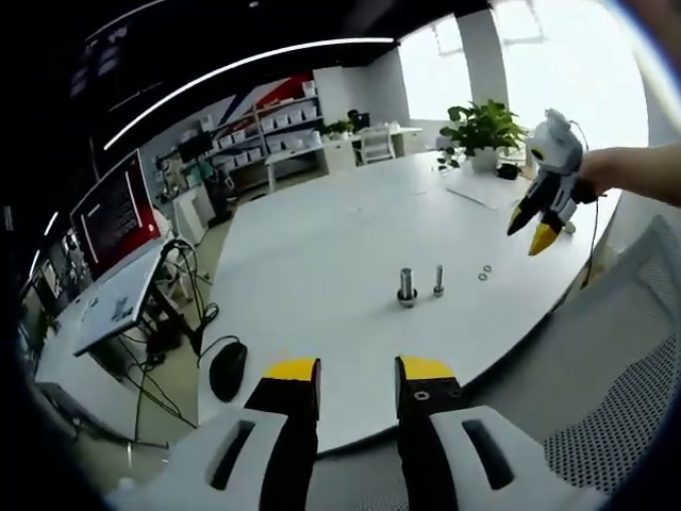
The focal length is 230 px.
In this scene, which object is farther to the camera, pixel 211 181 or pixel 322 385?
pixel 211 181

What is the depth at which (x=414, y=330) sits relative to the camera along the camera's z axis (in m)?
0.329

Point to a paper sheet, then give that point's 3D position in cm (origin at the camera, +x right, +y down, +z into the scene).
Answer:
[484,194], at (46.4, -22.9, 67.9)

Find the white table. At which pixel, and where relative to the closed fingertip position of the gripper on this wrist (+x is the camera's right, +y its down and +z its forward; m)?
(319, 256), offset (-0.080, -0.058, 0.426)

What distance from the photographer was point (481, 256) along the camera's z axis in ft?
1.415

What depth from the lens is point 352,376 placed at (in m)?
0.288

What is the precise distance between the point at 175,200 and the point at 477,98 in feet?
15.363

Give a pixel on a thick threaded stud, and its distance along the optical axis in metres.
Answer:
[405, 287], 0.356 metres

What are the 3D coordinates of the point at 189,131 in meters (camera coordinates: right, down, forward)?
(-3.848, -2.997, 3.609)

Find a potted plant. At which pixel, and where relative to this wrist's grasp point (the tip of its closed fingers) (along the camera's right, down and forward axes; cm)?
[481,134], offset (56.6, -59.7, 64.1)

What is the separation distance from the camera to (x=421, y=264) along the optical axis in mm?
452

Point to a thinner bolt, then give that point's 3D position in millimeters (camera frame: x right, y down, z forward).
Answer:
(438, 285), at (148, 47, 371)

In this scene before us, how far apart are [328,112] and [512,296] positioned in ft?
17.736

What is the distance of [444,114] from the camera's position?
3.013 metres

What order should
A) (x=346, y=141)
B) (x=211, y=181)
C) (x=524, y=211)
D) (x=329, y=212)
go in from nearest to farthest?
1. (x=524, y=211)
2. (x=329, y=212)
3. (x=346, y=141)
4. (x=211, y=181)

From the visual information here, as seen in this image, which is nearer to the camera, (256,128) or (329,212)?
(329,212)

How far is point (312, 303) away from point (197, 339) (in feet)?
0.946

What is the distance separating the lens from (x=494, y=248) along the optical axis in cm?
44.1

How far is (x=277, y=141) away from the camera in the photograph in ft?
14.350

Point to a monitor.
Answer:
(112, 219)

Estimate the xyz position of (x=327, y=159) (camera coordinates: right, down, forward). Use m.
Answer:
(-0.357, -1.353, 2.838)

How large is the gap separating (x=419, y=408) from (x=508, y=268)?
431 millimetres

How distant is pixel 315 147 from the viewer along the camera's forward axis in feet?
9.228
